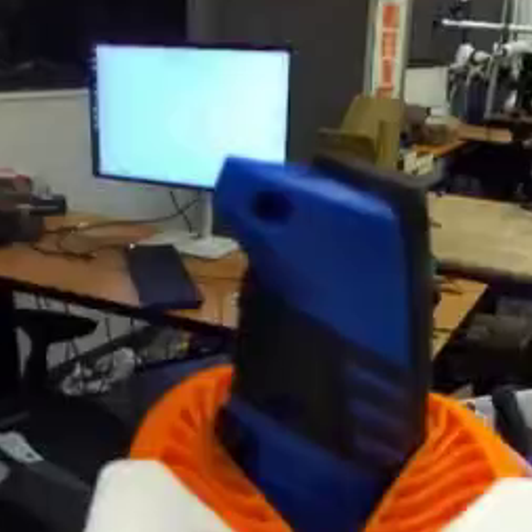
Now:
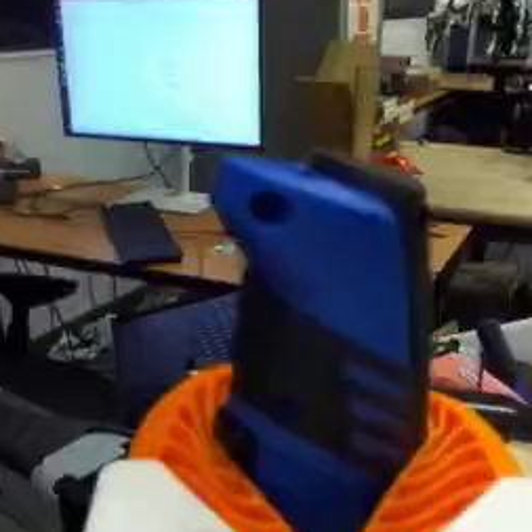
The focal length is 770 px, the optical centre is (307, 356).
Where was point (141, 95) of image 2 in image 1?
[170, 142]
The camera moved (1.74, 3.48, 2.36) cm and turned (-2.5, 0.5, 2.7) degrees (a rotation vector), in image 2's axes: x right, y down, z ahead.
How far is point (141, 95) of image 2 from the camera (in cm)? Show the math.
In image 1: (170, 142)
Lens distortion: small
Corrected for the turn = (170, 142) rotated by (2.5, -0.5, -2.7) degrees = (150, 112)
Disparity in y = 112 - 95 = 17 px
Pixels from centre = 112 - 356 = -244 px
Depth = (focal length * move down - pixels from centre * move ahead) / disparity = (770 * 3.48 - (-244) * 2.36) / 17 = (2679.6 - (-575.84)) / 17 = 3255.44 / 17 = 191.5 cm
